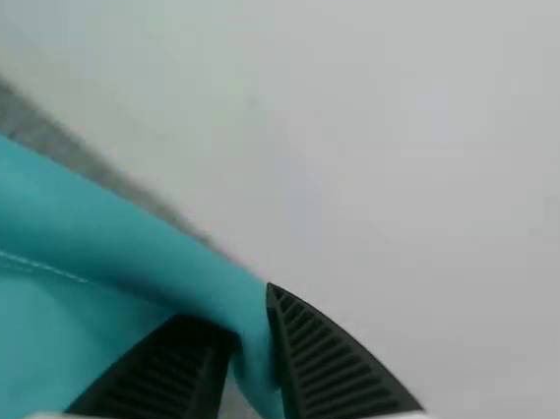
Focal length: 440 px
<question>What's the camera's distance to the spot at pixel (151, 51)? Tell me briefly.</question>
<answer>Somewhere near 30.1 cm.</answer>
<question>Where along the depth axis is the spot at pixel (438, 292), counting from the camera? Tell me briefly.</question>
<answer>It's 37.1 cm away.</answer>
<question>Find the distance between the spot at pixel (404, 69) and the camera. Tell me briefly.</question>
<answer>26.1 cm from the camera.</answer>
